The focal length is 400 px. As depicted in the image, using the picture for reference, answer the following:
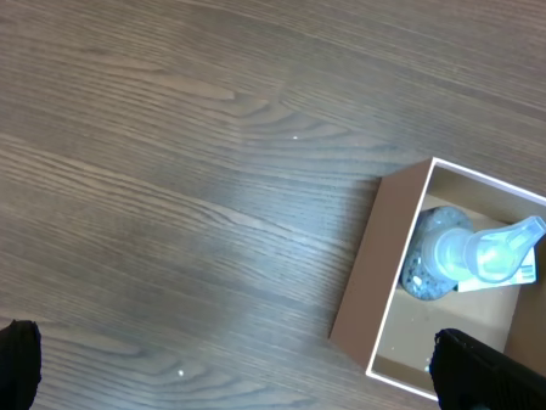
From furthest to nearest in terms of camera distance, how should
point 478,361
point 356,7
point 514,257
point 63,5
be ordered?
point 356,7
point 63,5
point 514,257
point 478,361

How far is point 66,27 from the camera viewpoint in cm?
40.5

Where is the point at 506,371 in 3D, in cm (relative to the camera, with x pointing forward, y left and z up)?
(7.6, -4.3, -3.1)

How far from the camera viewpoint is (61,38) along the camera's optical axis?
15.89 inches

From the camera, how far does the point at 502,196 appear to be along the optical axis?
37.2 cm

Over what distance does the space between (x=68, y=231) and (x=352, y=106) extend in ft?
1.081

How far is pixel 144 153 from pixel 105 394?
0.246 metres

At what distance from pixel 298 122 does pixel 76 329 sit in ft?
1.032

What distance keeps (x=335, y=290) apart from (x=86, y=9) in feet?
1.322

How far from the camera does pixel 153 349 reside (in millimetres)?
389

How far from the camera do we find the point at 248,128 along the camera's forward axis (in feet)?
1.391

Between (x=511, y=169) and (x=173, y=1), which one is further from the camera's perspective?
(x=511, y=169)

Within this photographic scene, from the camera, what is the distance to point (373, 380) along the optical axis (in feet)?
1.372

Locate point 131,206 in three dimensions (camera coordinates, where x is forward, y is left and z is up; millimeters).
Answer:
(398, 146, -1)

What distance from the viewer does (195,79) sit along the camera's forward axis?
42.0cm

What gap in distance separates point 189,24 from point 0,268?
12.69 inches

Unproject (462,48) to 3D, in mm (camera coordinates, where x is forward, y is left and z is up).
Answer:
(469, -216, 180)

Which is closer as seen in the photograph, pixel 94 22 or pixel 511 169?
pixel 94 22

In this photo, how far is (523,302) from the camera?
0.442 metres

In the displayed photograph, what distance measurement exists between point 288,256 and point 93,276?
0.202 metres

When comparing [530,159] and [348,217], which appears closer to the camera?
[348,217]

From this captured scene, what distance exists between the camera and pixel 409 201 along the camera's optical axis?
13.87 inches

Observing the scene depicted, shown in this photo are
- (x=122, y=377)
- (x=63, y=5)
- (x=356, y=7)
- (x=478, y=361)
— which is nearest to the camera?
(x=478, y=361)
